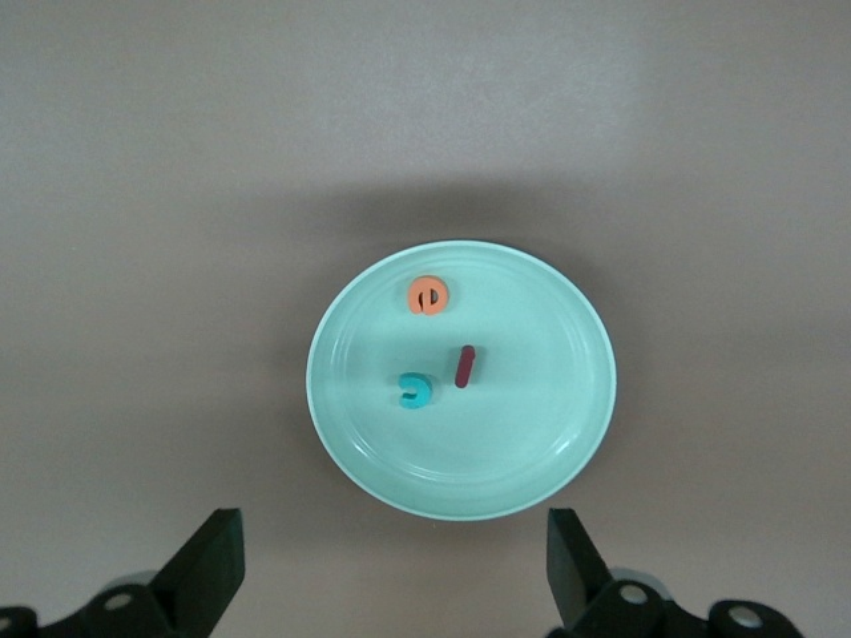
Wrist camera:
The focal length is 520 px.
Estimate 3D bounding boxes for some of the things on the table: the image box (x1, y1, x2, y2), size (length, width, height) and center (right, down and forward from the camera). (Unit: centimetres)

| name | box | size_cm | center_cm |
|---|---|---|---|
| turquoise plate | [307, 241, 616, 520] | [19.0, 19.0, 2.3] | [2.3, 4.4, 34.1] |

